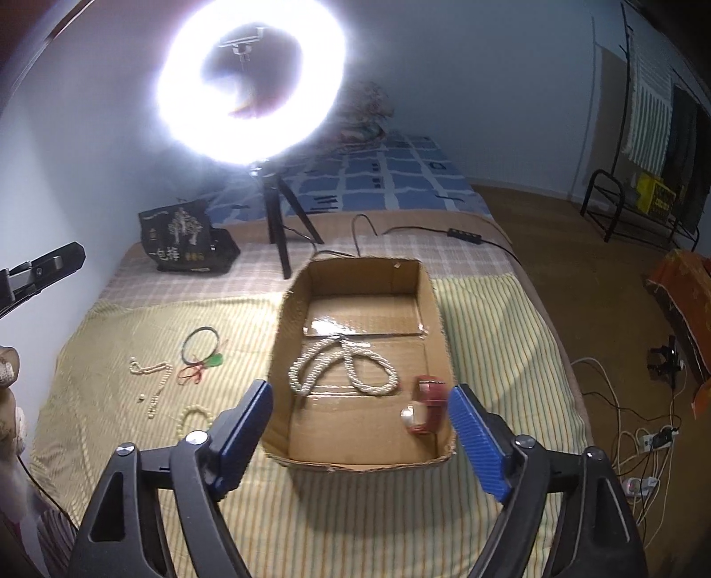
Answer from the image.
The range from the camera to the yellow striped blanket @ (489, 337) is 13.2 inches.
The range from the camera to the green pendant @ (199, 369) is 13.1 inches.
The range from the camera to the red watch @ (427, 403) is 8.9 inches.
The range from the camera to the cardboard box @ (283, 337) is 11.8 inches.
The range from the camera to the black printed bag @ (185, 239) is 17.4 inches.
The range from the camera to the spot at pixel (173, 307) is 16.6 inches.
